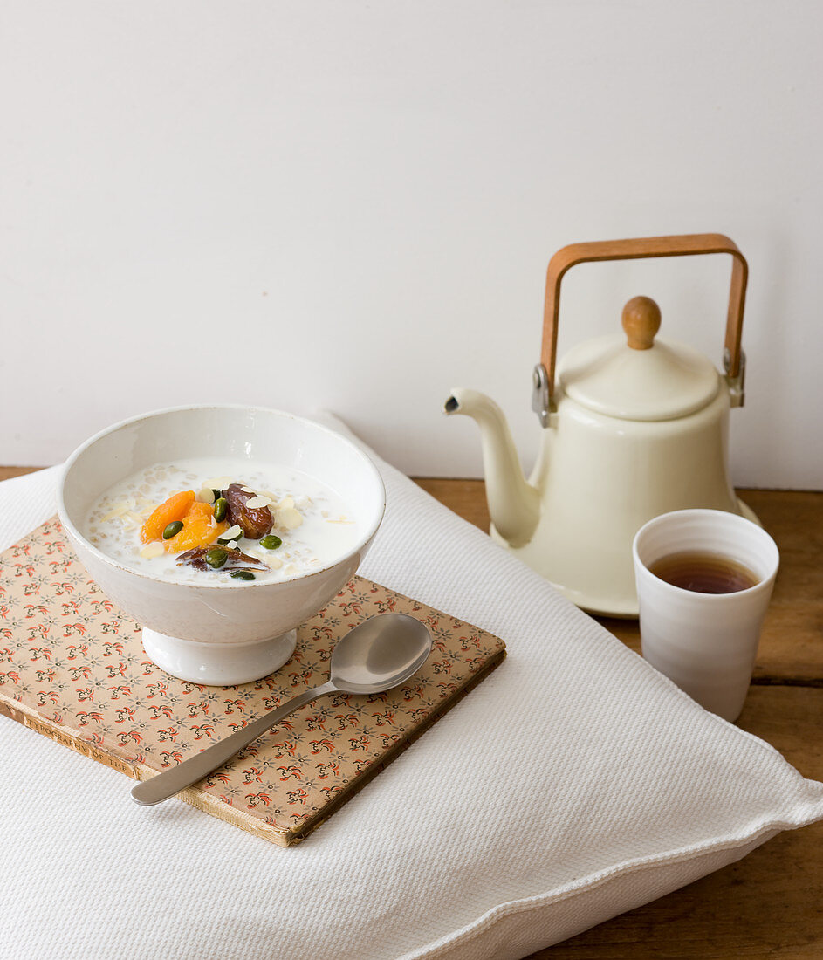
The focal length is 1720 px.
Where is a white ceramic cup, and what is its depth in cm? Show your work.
Location: (705, 620)
Edge pixels: (697, 510), (713, 711)
Size in the image = √((713 - 697)² + (711 - 510)²) = 202 px
Real size ≈ 10.7 cm
Depth = focal length × real size / size in the image = 1720 × 10.7 / 202 = 91.1 cm
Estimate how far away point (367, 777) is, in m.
0.809
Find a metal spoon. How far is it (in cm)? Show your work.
Location: (351, 674)
Edge pixels: (137, 800), (426, 627)
Size in the image = √((426 - 137)² + (800 - 627)²) = 337 px
Real size ≈ 16.5 cm
Depth = focal length × real size / size in the image = 1720 × 16.5 / 337 = 84.2 cm
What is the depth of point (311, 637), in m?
0.874
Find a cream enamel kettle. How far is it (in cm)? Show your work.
Location: (614, 435)
Edge pixels: (552, 579), (701, 233)
Size in the image = √((701 - 552)² + (579 - 233)²) = 377 px
Real size ≈ 21.6 cm
Depth = focal length × real size / size in the image = 1720 × 21.6 / 377 = 98.5 cm
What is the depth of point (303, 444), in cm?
86.8
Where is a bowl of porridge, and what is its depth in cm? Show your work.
Location: (219, 530)
Edge pixels: (64, 524), (374, 533)
Size in the image = √((374 - 64)² + (533 - 524)²) = 310 px
Real size ≈ 14.8 cm
Depth = focal length × real size / size in the image = 1720 × 14.8 / 310 = 82.1 cm
